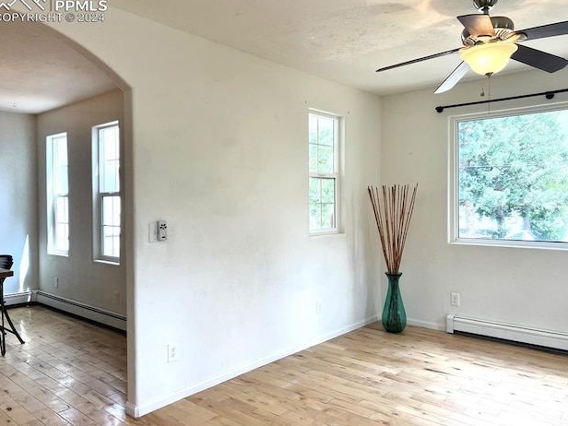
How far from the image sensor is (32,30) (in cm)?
284

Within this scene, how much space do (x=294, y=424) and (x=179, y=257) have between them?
1.26 meters

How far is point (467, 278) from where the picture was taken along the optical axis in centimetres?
427

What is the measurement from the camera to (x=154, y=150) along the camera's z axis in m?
2.76

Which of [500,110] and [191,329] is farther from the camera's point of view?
[500,110]

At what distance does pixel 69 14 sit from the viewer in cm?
233

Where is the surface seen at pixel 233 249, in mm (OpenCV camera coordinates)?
(-377, 273, 3277)

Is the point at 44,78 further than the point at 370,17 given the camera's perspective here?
Yes

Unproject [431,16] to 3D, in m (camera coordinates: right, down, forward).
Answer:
(0.91, -1.20, 2.66)

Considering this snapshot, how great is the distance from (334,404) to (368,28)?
246cm

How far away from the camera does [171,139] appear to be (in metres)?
2.85

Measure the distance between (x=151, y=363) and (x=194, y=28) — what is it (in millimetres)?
2170

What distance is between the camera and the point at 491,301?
4.13 m

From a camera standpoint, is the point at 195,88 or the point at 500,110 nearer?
the point at 195,88

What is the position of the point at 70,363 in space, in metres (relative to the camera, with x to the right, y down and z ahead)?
(-1.76, 1.25, 3.63)

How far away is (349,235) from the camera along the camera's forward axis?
4454 millimetres

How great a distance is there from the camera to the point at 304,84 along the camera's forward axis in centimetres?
388

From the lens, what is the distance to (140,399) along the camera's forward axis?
8.85ft

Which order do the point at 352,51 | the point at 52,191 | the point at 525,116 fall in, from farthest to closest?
1. the point at 52,191
2. the point at 525,116
3. the point at 352,51

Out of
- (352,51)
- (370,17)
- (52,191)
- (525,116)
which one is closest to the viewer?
(370,17)

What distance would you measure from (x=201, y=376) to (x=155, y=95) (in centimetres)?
192

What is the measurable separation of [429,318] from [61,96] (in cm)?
458

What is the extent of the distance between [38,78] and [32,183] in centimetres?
222
